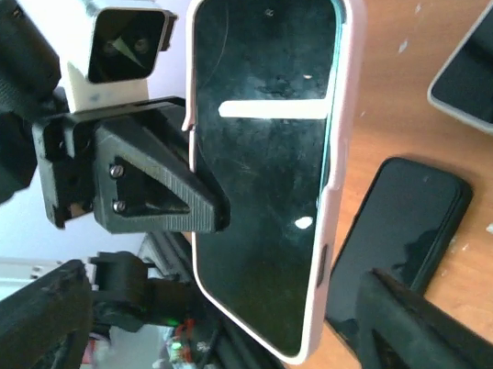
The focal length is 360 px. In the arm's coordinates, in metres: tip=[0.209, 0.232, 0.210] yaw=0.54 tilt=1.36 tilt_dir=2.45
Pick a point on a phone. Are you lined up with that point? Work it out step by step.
Phone: at (416, 203)
Going straight down, the gripper lands: right of the image
Error right in the image ≈ -0.036 m
Error up in the image ≈ 0.103 m
Image right, in the arm's axes = (cos(yaw), sin(yaw)) = (cos(0.54), sin(0.54)) = (0.858, 0.514)
Image up, in the arm's axes = (-sin(yaw), cos(yaw)) = (-0.514, 0.858)
Move = error right * image right + error up * image up = -0.036 * (0.858, 0.514) + 0.103 * (-0.514, 0.858) = (-0.084, 0.070) m
Goal = tip + move = (0.209, 0.232) + (-0.084, 0.070) = (0.125, 0.302) m
Length of the move = sqrt((-0.084)^2 + 0.070^2) = 0.109 m
Lined up (within 0.02 m)? 0.109 >= 0.02, so no
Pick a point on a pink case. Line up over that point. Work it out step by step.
Pink case: at (354, 26)
Going straight down, the gripper lands: right of the image
Error right in the image ≈ 0.052 m (measured in the arm's xy plane; from this camera angle, the point appears left of the landing spot)
Error up in the image ≈ 0.059 m
Image right, in the arm's axes = (cos(yaw), sin(yaw)) = (cos(0.54), sin(0.54)) = (0.858, 0.514)
Image up, in the arm's axes = (-sin(yaw), cos(yaw)) = (-0.514, 0.858)
Move = error right * image right + error up * image up = 0.052 * (0.858, 0.514) + 0.059 * (-0.514, 0.858) = (0.014, 0.077) m
Goal = tip + move = (0.209, 0.232) + (0.014, 0.077) = (0.223, 0.309) m
Length of the move = sqrt(0.014^2 + 0.077^2) = 0.078 m
Lined up to begin with (within 0.02 m)? 0.078 >= 0.02, so no
